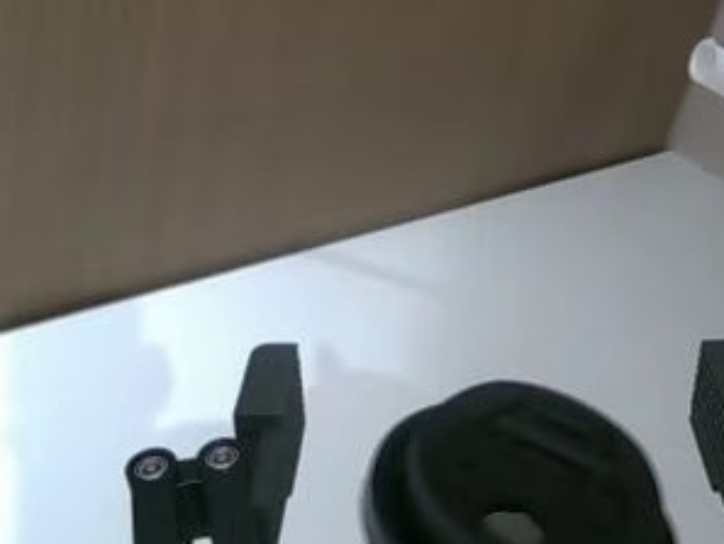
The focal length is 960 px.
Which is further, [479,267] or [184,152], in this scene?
[479,267]

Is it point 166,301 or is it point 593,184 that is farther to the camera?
point 593,184

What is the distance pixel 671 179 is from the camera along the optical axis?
708 mm

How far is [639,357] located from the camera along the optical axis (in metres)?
0.496

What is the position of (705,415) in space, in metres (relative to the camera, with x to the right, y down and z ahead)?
(0.062, 0.026, 0.170)

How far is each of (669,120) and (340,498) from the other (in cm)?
46.9

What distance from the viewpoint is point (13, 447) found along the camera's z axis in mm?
388

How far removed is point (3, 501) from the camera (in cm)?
36.7

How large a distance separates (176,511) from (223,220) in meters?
0.310

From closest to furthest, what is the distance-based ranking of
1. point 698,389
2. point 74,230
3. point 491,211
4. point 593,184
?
point 698,389 → point 74,230 → point 491,211 → point 593,184

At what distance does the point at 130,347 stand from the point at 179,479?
286 millimetres

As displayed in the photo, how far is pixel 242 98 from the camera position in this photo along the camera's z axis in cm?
43.0

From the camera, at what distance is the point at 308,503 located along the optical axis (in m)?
0.383

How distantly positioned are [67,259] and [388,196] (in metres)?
0.184

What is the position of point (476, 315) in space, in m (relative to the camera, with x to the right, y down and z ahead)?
(0.060, 0.022, 0.503)

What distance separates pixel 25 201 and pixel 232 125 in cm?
9.4

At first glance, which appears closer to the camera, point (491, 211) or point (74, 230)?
point (74, 230)

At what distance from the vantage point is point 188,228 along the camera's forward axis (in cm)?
45.1

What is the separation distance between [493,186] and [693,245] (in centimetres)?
14.3

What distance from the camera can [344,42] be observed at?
0.451 m

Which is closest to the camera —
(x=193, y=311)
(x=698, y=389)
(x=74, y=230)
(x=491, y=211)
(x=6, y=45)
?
(x=698, y=389)

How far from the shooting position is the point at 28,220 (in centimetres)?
39.5

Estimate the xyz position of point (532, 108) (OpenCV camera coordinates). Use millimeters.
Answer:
(105, -101, 579)
